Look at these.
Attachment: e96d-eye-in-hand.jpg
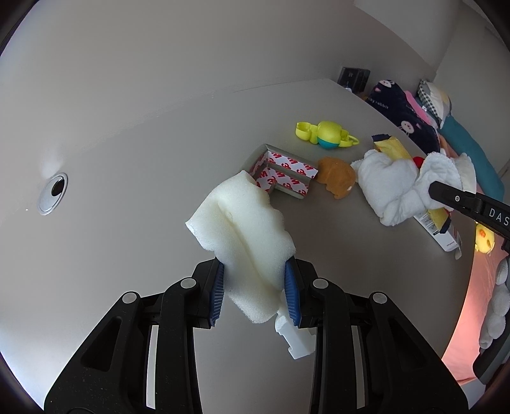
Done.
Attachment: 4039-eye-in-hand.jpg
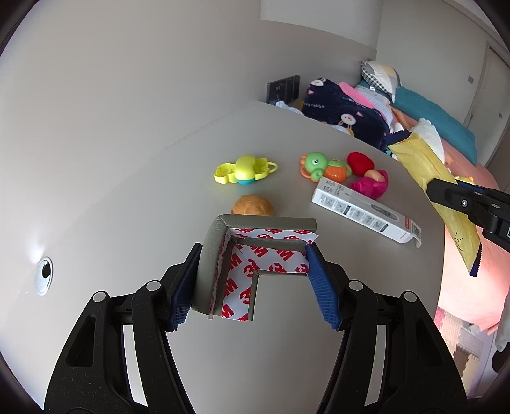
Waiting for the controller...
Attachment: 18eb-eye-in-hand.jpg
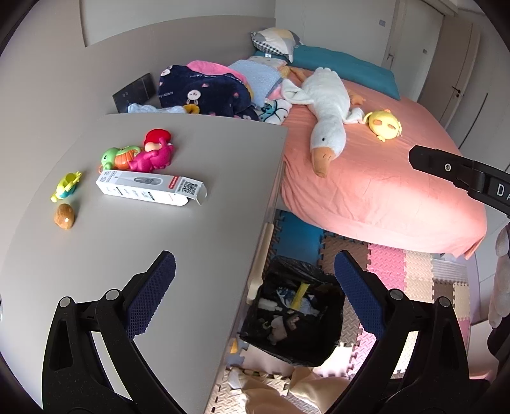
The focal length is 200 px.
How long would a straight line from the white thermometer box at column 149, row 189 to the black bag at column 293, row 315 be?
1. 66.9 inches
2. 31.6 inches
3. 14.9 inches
2. 31.6 inches
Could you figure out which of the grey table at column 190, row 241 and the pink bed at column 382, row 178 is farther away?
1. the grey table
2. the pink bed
2. the pink bed
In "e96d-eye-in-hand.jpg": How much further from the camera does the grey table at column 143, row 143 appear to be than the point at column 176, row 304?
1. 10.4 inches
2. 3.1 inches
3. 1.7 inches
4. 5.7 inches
4. 5.7 inches
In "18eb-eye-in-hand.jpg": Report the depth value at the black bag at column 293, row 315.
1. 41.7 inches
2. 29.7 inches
2. 29.7 inches
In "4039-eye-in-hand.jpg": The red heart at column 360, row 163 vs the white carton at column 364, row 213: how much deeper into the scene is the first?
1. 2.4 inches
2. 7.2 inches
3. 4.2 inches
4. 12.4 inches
1. 2.4 inches
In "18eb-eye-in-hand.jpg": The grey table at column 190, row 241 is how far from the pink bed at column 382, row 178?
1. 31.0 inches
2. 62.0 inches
1. 31.0 inches
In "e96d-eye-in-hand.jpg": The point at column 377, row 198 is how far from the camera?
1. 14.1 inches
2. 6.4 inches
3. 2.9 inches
2. 6.4 inches
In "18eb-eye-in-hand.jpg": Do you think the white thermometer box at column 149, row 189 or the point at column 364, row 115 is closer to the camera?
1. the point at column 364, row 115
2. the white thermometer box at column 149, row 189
2. the white thermometer box at column 149, row 189
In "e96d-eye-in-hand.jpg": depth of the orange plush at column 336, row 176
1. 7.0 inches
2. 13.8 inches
1. 7.0 inches
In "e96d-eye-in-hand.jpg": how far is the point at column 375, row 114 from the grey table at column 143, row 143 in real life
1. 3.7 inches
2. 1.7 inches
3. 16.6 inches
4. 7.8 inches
3. 16.6 inches
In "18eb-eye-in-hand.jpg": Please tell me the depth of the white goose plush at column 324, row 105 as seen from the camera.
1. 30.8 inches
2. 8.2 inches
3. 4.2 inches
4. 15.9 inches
1. 30.8 inches
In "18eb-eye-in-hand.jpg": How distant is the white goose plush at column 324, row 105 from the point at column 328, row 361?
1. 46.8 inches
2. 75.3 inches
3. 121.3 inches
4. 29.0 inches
1. 46.8 inches
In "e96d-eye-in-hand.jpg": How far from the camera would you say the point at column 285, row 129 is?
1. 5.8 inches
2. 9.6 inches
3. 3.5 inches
2. 9.6 inches
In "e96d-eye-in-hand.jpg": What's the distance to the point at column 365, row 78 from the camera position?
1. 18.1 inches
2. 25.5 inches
1. 18.1 inches
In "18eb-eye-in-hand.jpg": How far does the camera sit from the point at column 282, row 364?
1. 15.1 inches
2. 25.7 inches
2. 25.7 inches
